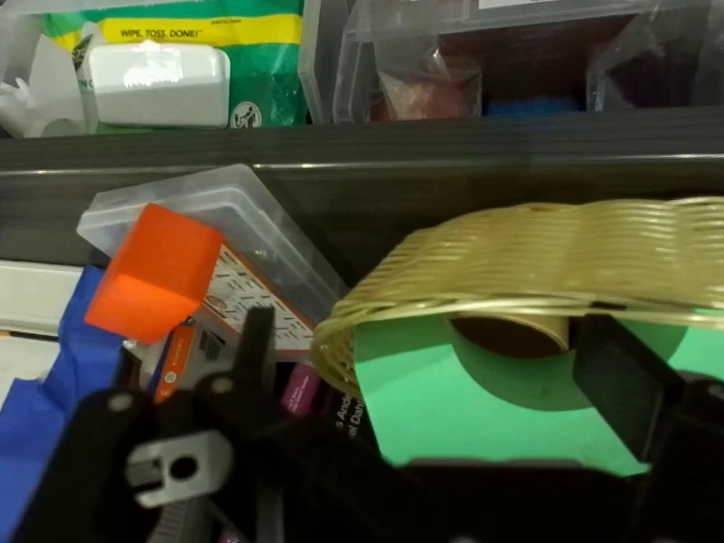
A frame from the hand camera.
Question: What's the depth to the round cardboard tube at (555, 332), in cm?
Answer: 23.1 centimeters

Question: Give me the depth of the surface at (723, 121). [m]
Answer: 0.206 meters

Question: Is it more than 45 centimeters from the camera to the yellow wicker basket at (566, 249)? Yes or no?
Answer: no

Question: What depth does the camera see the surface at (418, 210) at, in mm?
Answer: 250 millimeters

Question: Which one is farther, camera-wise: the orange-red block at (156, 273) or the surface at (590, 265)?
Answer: the orange-red block at (156, 273)

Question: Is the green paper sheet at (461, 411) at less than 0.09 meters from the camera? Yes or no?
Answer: no

